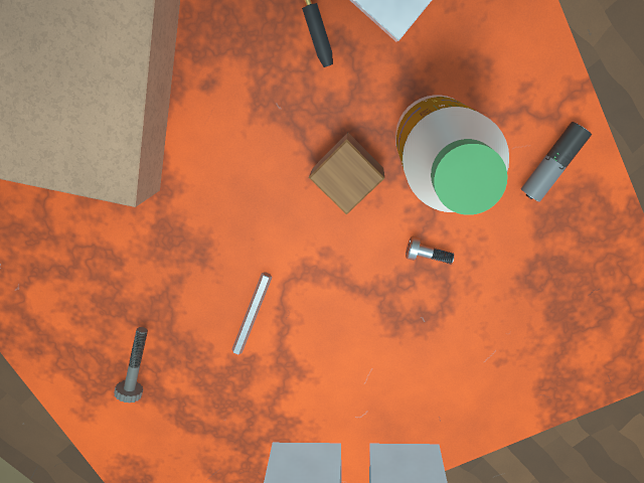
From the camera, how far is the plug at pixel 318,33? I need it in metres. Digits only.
0.334
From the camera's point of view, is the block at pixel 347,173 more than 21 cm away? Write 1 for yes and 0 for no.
1
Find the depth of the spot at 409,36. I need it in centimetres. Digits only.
33.9
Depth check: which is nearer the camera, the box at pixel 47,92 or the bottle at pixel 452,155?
bottle
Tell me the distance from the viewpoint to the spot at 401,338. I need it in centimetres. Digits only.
40.2
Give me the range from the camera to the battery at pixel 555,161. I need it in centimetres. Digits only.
34.2
